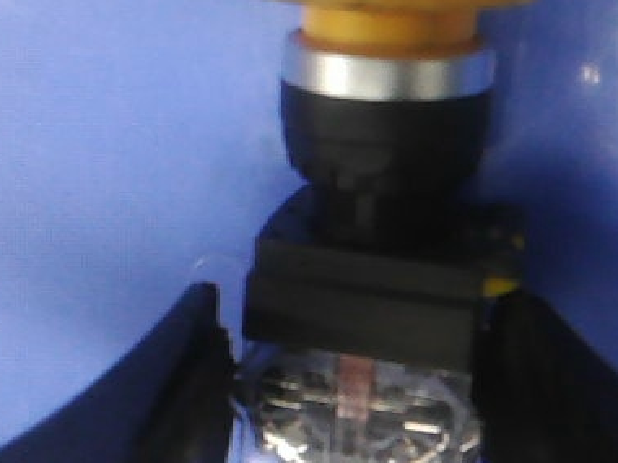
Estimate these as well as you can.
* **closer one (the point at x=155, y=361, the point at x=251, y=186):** the point at x=155, y=361
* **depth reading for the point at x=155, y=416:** 90mm
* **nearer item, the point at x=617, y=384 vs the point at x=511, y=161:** the point at x=617, y=384
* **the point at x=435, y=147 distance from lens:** 100mm
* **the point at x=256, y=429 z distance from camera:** 118mm
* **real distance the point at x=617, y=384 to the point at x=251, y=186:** 70mm
